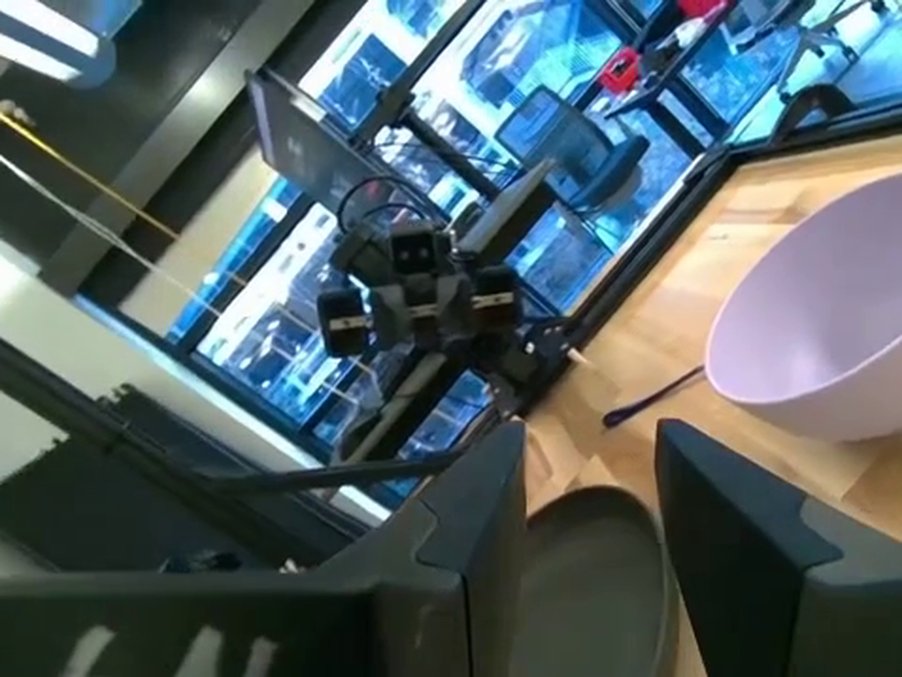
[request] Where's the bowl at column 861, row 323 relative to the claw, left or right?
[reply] right
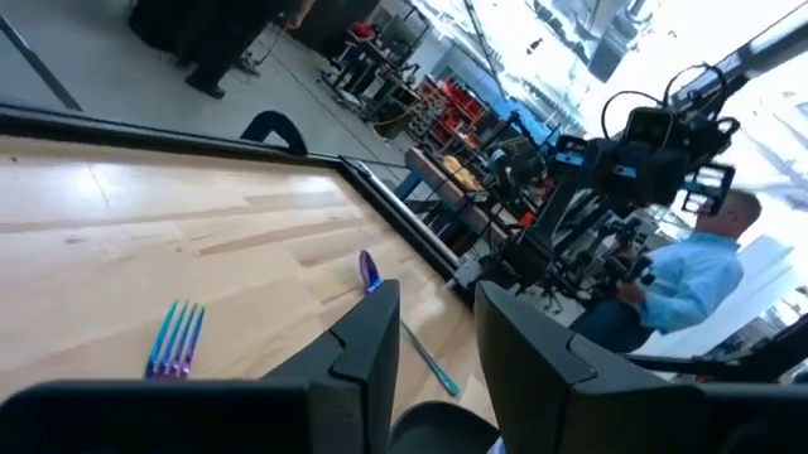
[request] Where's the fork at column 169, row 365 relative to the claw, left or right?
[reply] left
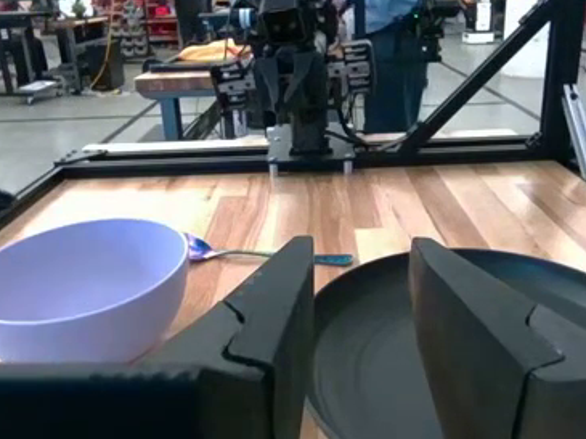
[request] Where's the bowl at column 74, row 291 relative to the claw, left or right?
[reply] left
